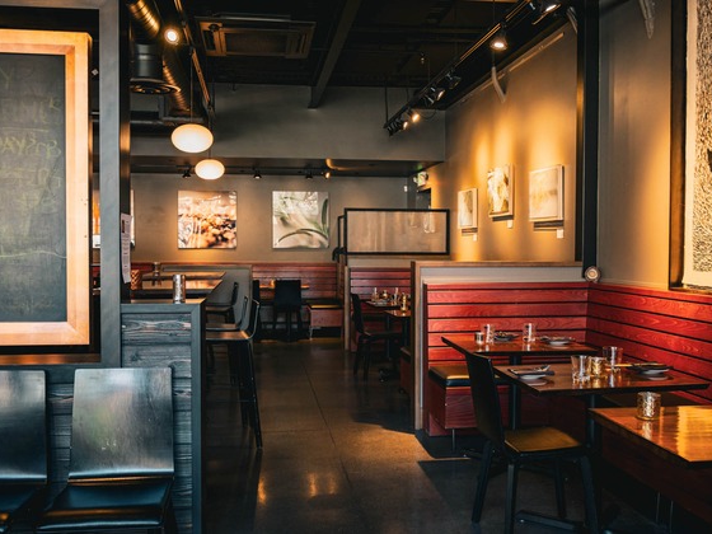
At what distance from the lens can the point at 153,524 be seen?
2.25 meters

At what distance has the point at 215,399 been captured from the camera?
240 inches

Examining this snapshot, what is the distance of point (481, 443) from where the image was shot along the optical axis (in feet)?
15.9

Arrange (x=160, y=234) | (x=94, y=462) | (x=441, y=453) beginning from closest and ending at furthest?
(x=94, y=462) → (x=441, y=453) → (x=160, y=234)

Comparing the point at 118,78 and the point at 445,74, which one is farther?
the point at 445,74

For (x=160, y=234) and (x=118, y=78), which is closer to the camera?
(x=118, y=78)

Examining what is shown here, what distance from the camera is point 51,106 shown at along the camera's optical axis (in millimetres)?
2771

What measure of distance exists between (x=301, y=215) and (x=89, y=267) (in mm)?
9456

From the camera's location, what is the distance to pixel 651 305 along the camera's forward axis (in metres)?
4.52

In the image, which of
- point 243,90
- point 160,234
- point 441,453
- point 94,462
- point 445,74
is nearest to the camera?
point 94,462

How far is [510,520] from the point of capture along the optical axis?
307cm

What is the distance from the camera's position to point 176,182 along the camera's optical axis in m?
12.0

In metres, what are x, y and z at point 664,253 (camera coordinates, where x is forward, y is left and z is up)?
(4.56, -2.16, 0.09)

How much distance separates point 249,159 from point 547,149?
4.86 meters

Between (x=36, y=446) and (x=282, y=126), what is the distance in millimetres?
7445

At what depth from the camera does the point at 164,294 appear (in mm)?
6300

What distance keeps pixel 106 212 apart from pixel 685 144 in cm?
363

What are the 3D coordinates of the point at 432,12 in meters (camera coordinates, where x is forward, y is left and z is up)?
(6.31, -0.74, 2.47)

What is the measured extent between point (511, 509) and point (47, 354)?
92.5 inches

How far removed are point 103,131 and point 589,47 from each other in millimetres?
4199

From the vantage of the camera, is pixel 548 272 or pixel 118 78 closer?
pixel 118 78

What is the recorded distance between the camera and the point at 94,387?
2.66m

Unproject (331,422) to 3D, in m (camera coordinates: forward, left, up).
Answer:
(5.32, 0.20, -1.27)
